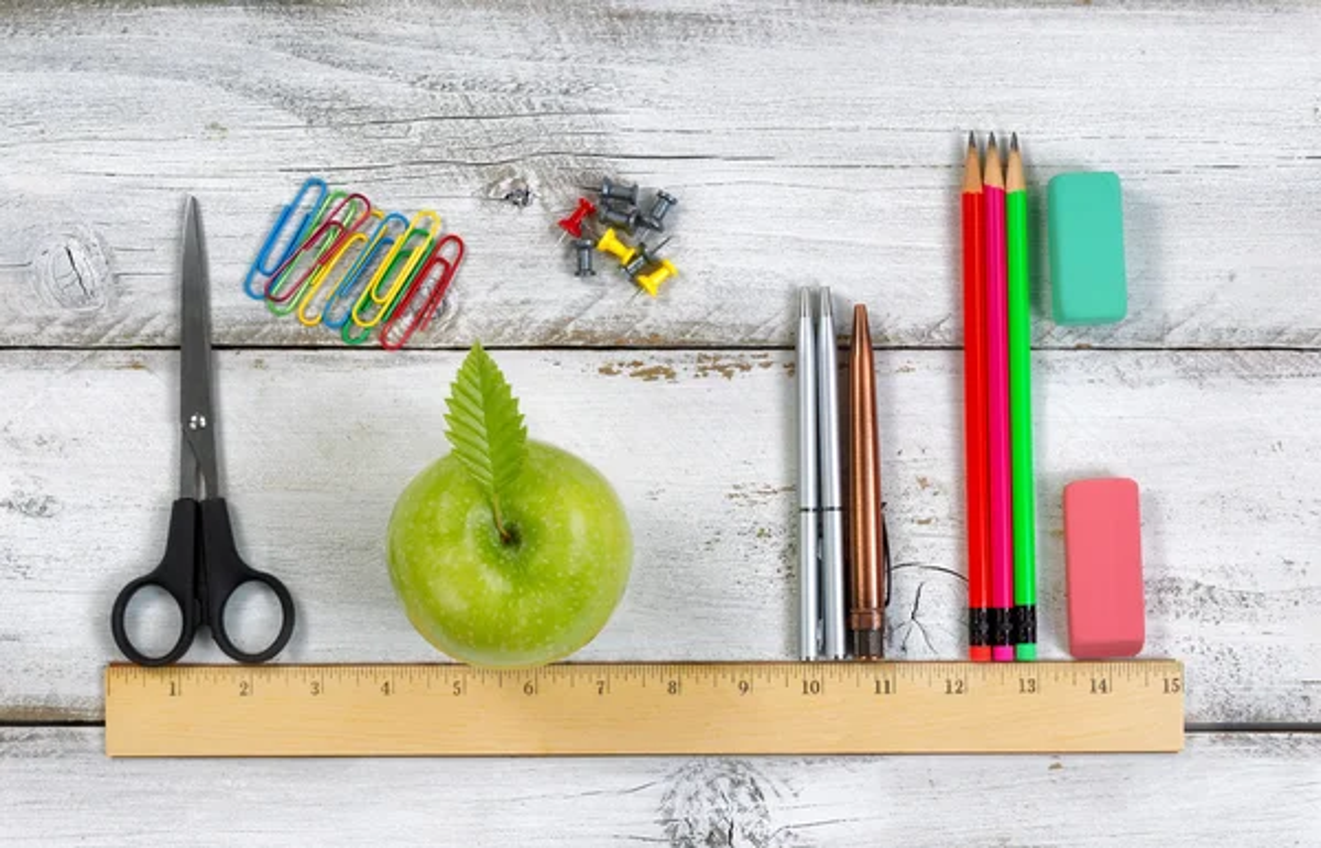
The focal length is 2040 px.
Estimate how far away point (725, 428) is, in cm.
74.3
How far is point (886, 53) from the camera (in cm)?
75.1
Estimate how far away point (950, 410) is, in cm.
74.5
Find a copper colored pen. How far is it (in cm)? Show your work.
Location: (866, 498)
Edge pixels: (861, 305), (870, 657)
Span in pixels = sqrt((870 - 861)^2 + (657 - 305)^2) = 352 px
True span ≈ 12.5 cm
Distance = focal length * true span / span in pixels = 2040 * 12.5 / 352 = 72.4 cm
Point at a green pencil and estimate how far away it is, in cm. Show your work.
Location: (1022, 408)
Edge pixels: (1013, 139), (1022, 659)
Span in pixels = sqrt((1022 - 1013)^2 + (659 - 139)^2) = 520 px
True span ≈ 18.6 cm
Distance = focal length * true span / span in pixels = 2040 * 18.6 / 520 = 73.0 cm
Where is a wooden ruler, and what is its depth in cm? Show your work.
Location: (643, 705)
Edge pixels: (106, 714), (1181, 705)
Span in pixels = sqrt((1181 - 106)^2 + (714 - 705)^2) = 1075 px
True span ≈ 38.5 cm
Distance = focal length * true span / span in pixels = 2040 * 38.5 / 1075 = 73.1 cm
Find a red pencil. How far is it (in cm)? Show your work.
Location: (976, 410)
Edge pixels: (972, 137), (980, 661)
Span in pixels = sqrt((980 - 972)^2 + (661 - 137)^2) = 524 px
True span ≈ 18.8 cm
Distance = focal length * true span / span in pixels = 2040 * 18.8 / 524 = 73.2 cm
